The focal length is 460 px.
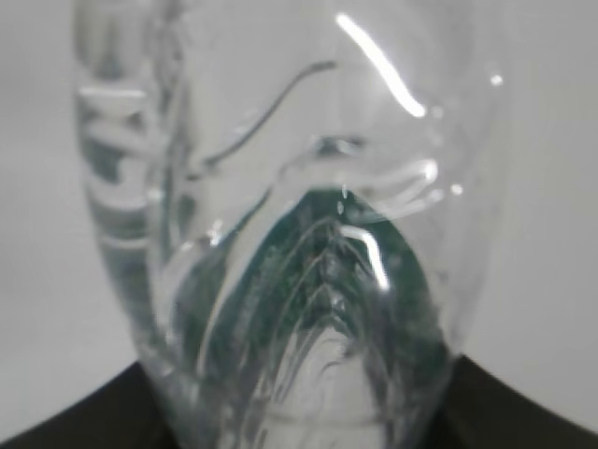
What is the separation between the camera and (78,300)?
43.9 cm

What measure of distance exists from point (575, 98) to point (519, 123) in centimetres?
4.2

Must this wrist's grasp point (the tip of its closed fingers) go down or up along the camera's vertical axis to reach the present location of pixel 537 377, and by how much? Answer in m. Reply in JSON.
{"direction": "down", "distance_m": 0.096}

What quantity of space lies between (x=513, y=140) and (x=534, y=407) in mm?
319

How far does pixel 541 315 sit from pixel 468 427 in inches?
12.48

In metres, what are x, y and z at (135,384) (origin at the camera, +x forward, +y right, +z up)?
(0.075, -0.027, -0.029)

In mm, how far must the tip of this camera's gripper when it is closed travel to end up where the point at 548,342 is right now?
287

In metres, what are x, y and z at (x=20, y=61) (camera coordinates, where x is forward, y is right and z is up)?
(0.348, -0.212, 0.111)

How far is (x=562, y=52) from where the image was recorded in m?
0.351

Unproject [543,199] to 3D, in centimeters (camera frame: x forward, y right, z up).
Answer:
(34.4, 18.0, 0.6)

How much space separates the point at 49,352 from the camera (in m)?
0.414

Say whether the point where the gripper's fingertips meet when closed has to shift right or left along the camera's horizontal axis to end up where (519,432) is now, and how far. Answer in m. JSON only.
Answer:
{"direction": "right", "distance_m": 0.030}

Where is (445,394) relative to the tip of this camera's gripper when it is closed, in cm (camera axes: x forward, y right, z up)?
(-4.8, 2.4, -0.4)

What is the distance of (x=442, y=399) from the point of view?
2.82 inches

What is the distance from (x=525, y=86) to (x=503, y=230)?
0.112 meters

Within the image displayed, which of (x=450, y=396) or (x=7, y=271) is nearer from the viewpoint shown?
(x=450, y=396)

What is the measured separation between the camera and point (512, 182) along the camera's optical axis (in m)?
0.350

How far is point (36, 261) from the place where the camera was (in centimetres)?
38.7

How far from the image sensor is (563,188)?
342mm

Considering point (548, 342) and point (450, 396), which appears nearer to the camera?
point (450, 396)

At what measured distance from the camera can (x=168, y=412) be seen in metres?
0.068

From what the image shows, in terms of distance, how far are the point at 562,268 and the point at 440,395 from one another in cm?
31.2

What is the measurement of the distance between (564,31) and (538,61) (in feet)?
0.099

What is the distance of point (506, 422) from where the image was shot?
6.3cm

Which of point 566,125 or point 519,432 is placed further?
point 566,125
